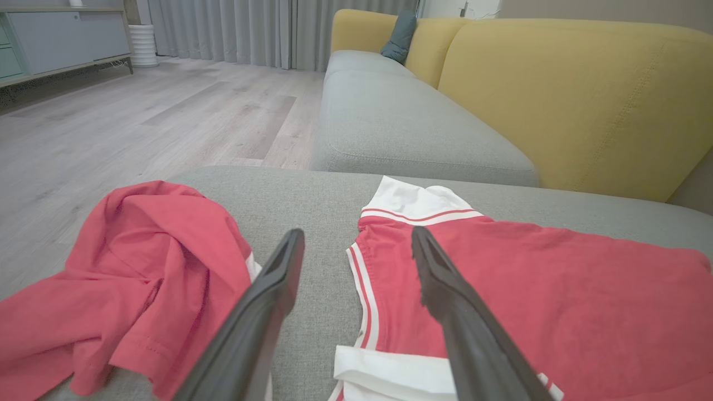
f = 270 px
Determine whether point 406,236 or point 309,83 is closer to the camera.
Looks like point 406,236.
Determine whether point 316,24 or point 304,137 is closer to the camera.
Looks like point 304,137.
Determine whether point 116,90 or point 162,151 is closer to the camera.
Looks like point 162,151.
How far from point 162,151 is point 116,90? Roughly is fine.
4 ft
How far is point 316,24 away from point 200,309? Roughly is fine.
I get 12 ft.
